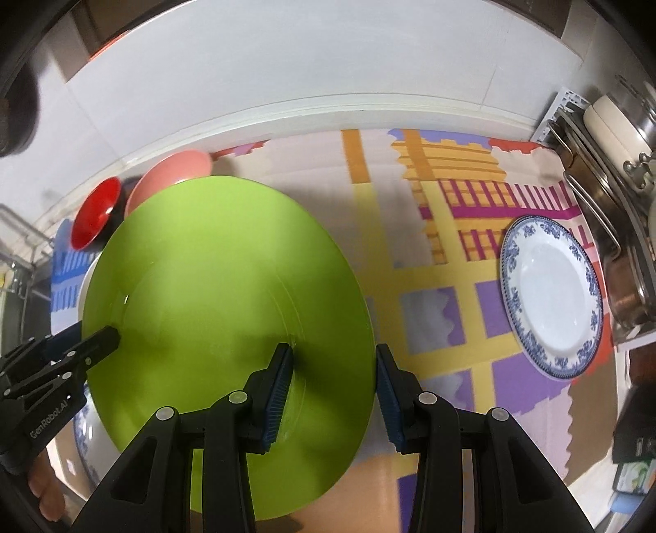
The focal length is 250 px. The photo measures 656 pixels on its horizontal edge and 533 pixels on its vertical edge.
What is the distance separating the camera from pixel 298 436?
0.342 feet

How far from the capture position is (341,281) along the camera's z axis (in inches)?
4.36

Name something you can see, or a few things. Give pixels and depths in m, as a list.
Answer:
- colourful patterned cloth (443, 287): 0.226 m

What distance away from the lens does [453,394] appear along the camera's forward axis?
192mm

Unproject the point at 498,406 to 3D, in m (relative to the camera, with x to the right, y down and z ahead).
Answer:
(0.160, 0.119, 0.184)

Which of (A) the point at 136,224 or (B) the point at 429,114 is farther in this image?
(B) the point at 429,114

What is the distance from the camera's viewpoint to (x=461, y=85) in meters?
0.230

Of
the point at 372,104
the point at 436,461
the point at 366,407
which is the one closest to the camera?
the point at 436,461

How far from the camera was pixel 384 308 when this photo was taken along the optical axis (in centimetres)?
22.2

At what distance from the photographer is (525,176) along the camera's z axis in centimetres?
27.7

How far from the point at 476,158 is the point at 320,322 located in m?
0.332

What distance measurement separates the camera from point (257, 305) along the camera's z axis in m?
0.129

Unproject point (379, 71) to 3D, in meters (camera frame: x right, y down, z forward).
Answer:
(0.056, -0.253, 0.221)

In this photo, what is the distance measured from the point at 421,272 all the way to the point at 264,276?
0.522ft

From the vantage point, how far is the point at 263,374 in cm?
9.1

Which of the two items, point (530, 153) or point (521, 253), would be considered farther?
point (530, 153)

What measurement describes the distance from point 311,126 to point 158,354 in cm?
30.0

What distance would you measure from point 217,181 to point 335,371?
117 millimetres
